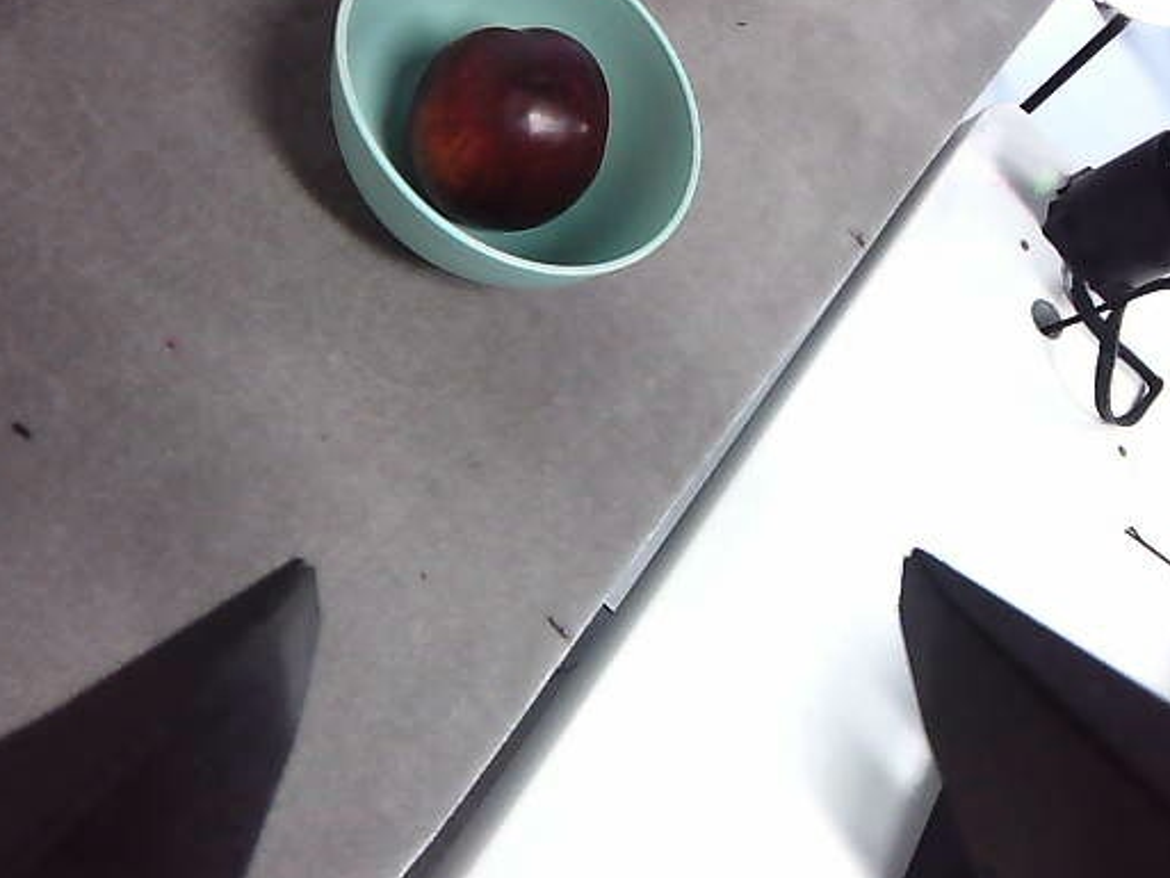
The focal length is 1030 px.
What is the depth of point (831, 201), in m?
0.446
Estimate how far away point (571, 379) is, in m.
0.353
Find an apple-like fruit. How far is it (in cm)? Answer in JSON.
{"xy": [512, 103], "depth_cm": 30.5}
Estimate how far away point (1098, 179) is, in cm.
49.4
